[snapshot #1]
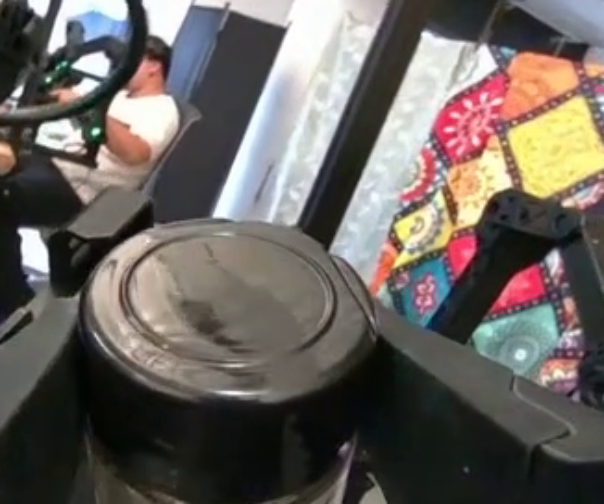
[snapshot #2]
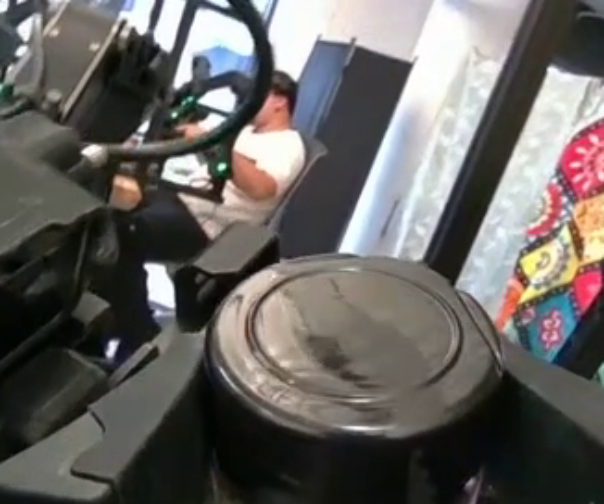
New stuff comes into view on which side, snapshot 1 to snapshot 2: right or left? left
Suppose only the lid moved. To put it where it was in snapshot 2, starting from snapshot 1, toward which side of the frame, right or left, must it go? right
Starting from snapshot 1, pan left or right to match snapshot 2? left
